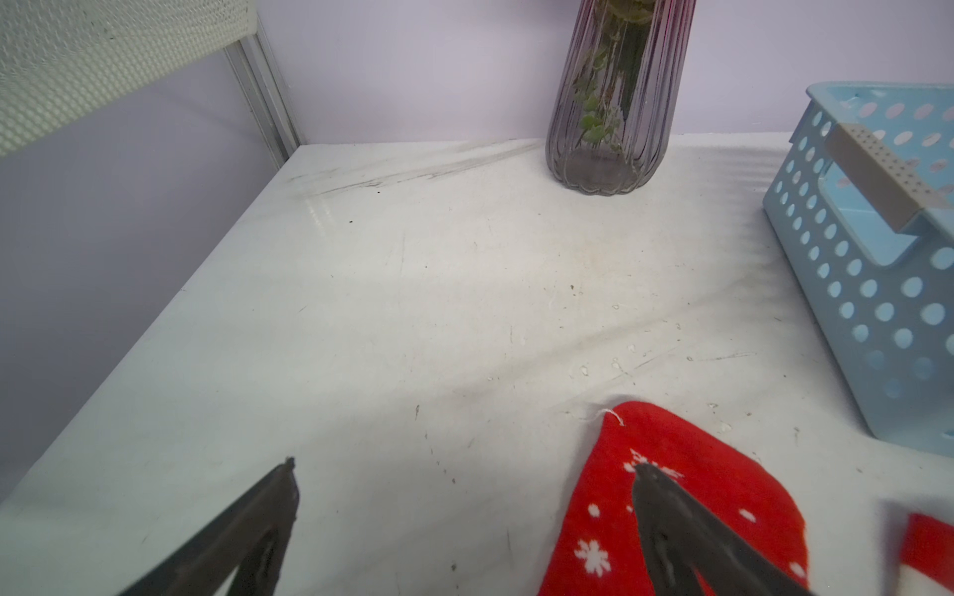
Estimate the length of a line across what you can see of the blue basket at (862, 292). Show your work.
Real size ≈ 18.6 cm
Opposite edges: (858, 83), (858, 405)
Apparent size = 405 − 83 = 322 px
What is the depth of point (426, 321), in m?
0.223
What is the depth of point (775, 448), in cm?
15.9
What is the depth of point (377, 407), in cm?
18.6
